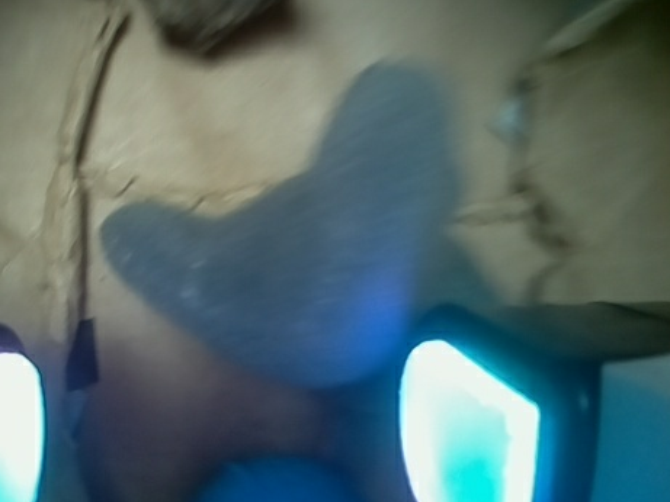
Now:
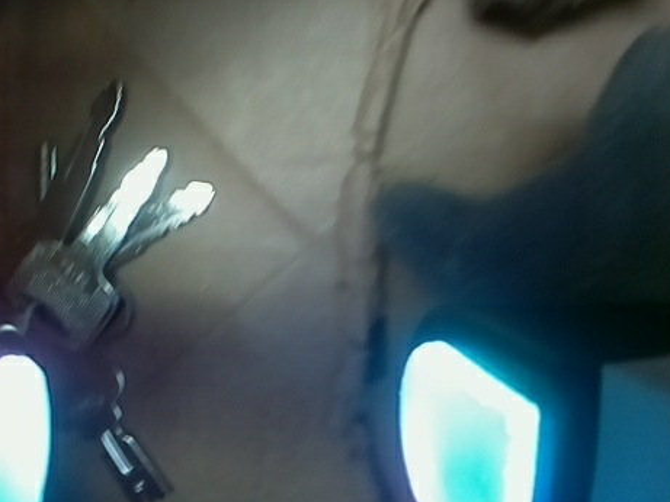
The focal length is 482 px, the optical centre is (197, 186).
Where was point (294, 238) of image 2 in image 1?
[4, 244]
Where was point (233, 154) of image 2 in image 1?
out of view
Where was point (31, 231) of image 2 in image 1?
out of view
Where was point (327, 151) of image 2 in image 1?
[36, 159]
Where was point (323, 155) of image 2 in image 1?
[32, 163]
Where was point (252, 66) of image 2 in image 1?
out of view
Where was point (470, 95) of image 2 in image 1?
[158, 107]
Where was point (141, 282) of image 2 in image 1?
out of view
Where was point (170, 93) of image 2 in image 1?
out of view
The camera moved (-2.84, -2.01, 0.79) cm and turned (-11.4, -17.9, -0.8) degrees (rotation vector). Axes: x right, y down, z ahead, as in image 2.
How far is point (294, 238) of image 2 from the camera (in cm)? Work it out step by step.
Match in image 1: (4, 244)
Lens distortion: small
With the camera's turn undone = (4, 244) rotated by (11.4, 17.9, 0.8) degrees = (165, 145)
Disparity in x = 165 - 294 = -129 px
Pixels from centre = 165 - 197 = -32 px
Depth = (focal length × move right - pixels from centre × move ahead) / disparity = (482 × (-2.84) - (-32) × 0.79) / (-129) = (-1368.88 - (-25.28)) / (-129) = -1343.6 / (-129) = 10.4 cm
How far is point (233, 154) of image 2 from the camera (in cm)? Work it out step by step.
Match in image 1: out of view, so can't triangulate
Depth ≈ 10.5 cm
